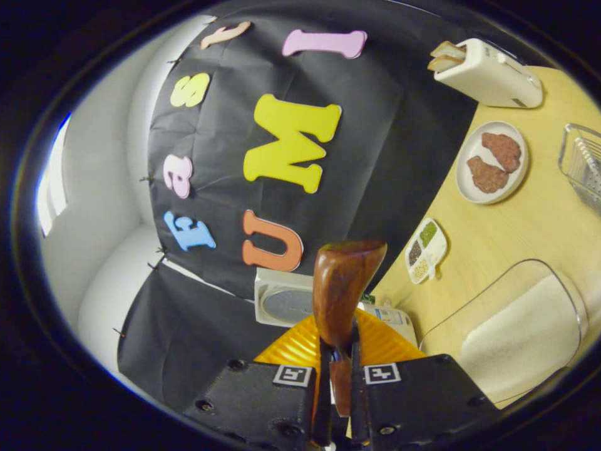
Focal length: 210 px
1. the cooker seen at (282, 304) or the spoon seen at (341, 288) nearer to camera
the spoon
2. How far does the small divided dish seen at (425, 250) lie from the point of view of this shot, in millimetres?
around 455 mm
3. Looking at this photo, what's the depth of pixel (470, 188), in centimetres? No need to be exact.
around 31 cm
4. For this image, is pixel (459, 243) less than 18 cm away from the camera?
no
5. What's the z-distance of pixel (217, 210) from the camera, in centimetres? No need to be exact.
around 89 cm
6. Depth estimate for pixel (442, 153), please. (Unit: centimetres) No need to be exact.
around 50 cm
